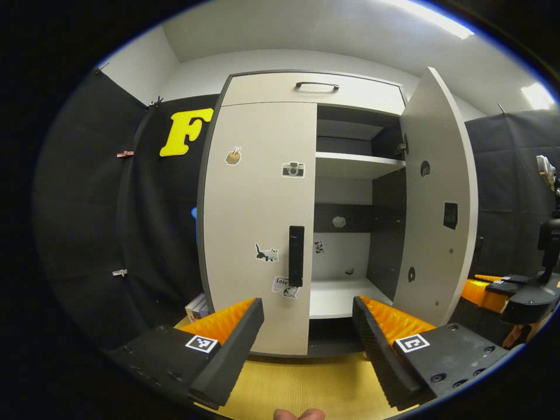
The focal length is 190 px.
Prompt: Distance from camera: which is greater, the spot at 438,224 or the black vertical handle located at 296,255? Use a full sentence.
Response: Ranking the spot at 438,224 and the black vertical handle located at 296,255 by depth, the farther comes out as the black vertical handle located at 296,255.

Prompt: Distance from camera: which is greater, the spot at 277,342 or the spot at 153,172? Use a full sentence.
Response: Ranking the spot at 277,342 and the spot at 153,172 by depth, the farther comes out as the spot at 153,172.

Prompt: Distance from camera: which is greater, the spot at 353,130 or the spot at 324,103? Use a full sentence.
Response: Ranking the spot at 353,130 and the spot at 324,103 by depth, the farther comes out as the spot at 353,130.

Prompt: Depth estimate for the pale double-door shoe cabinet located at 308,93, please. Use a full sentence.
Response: Relative to the camera, the pale double-door shoe cabinet located at 308,93 sits at a depth of 40.9 cm.

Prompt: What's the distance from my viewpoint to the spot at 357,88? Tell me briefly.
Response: The spot at 357,88 sits 39.5 cm from the camera.

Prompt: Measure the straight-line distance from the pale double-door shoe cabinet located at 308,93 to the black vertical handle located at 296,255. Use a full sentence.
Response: The Euclidean distance from the pale double-door shoe cabinet located at 308,93 to the black vertical handle located at 296,255 measures 46.9 cm.

